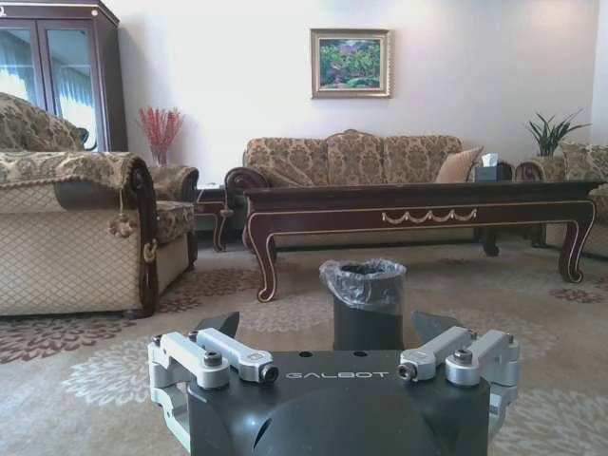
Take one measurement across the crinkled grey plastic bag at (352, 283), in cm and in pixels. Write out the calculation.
Physical span ≈ 24.3 cm
Edge pixels: (322, 280), (402, 288)
Apparent span = sqrt((402 - 322)^2 + (288 - 280)^2) = 80 px
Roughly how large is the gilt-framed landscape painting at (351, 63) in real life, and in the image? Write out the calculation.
Physical span ≈ 78.9 cm
Edge pixels: (312, 63), (390, 63)
Apparent span = 390 - 312 = 78 px
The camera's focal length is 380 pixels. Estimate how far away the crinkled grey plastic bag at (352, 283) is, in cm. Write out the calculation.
Distance = focal length * physical span / apparent span = 380 * 24.3 / 80 = 115.4 cm
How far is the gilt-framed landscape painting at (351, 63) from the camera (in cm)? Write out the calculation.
Distance = focal length * physical span / apparent span = 380 * 78.9 / 78 = 384.4 cm
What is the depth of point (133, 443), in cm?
79.5
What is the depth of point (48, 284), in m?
1.46
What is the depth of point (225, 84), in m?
3.63
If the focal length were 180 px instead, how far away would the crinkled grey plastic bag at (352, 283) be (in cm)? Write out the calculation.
Distance = focal length * physical span / apparent span = 180 * 24.3 / 80 = 54.7 cm
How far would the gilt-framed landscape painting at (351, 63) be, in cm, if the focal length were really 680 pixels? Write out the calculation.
Distance = focal length * physical span / apparent span = 680 * 78.9 / 78 = 687.8 cm
